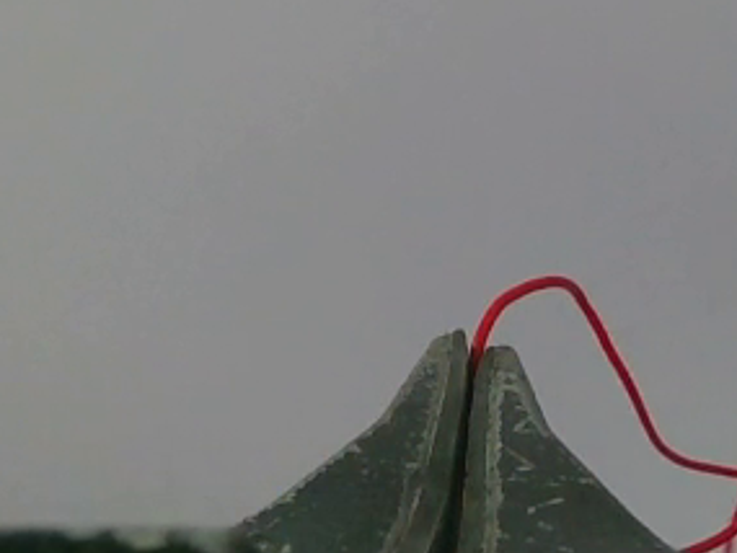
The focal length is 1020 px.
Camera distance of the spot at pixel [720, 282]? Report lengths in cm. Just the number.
59
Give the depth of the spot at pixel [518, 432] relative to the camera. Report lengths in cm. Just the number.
11
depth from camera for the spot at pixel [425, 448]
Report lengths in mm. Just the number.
103
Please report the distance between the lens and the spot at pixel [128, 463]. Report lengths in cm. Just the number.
60
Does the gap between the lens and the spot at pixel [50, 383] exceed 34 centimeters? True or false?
true
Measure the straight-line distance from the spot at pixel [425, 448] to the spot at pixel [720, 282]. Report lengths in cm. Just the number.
53
